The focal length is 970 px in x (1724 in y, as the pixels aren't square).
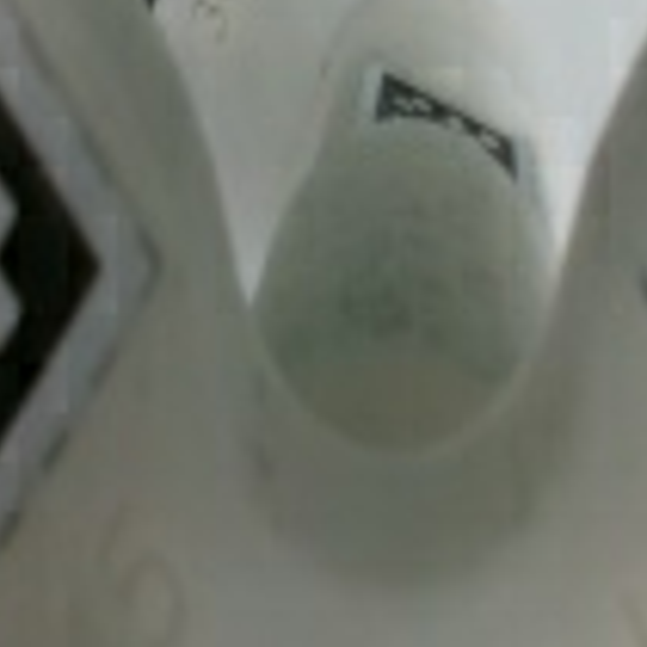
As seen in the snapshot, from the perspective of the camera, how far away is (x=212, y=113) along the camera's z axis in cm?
18.4

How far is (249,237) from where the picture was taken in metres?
0.188

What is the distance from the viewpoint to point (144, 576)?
68 mm

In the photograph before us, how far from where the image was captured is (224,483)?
0.218 ft

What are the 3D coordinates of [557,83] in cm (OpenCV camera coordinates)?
(4.2, -2.4, 17.3)

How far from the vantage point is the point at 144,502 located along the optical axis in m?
0.066

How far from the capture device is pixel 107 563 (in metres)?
0.067

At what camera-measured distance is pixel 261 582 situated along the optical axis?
68 millimetres

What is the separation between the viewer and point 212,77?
18.2cm

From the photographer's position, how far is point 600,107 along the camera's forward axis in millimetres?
173

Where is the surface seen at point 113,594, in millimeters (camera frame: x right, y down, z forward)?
(-15, 11, 68)

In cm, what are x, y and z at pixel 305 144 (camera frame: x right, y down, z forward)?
(-0.3, -1.9, 18.2)

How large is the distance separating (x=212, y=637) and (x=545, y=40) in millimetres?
120
